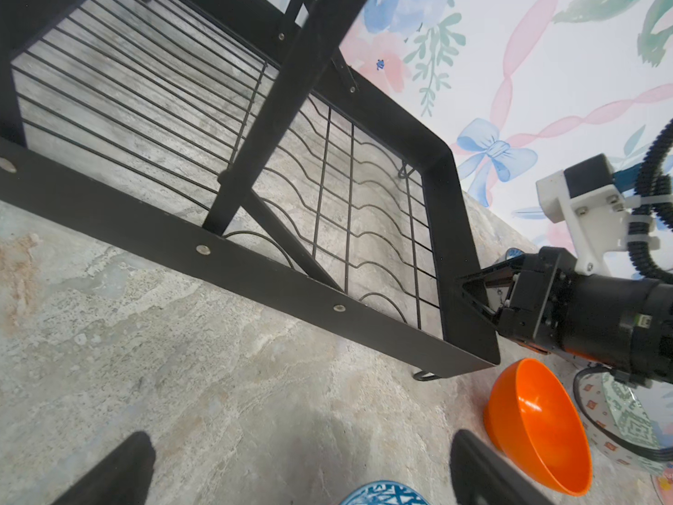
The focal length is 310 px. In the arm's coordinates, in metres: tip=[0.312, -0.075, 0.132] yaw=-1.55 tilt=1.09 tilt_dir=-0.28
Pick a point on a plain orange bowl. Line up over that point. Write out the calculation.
Plain orange bowl: at (533, 449)
Where the gripper would land: (198, 461)
Error right in the picture ≈ 0.269 m
Error up in the picture ≈ 0.007 m
Picture right, in the arm's axes = (cos(yaw), sin(yaw)) = (cos(-1.55), sin(-1.55)) = (0.021, -1.000)
Picture up, in the arm's axes = (-sin(yaw), cos(yaw)) = (1.000, 0.021)
Move = error right · picture right + error up · picture up = 0.269 · (0.021, -1.000) + 0.007 · (1.000, 0.021) = (0.013, -0.269) m
Goal = tip + move = (0.312, -0.075) + (0.013, -0.269) = (0.325, -0.344) m
Length of the move = √(0.013² + (-0.269)²) = 0.269 m
Lined up to begin with (within 0.02 m)? 0.269 ≥ 0.02, so no
